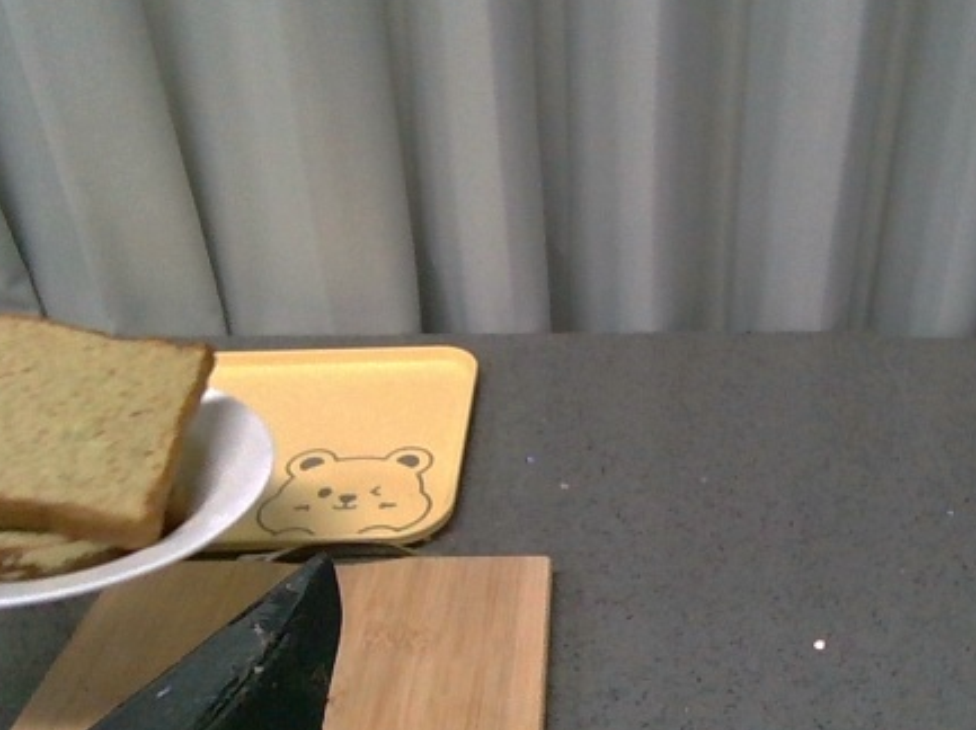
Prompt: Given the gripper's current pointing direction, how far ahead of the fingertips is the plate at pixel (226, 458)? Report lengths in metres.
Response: 0.277 metres

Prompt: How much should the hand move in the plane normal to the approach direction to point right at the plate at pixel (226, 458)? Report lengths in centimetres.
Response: left 19.7 centimetres, down 17.9 centimetres

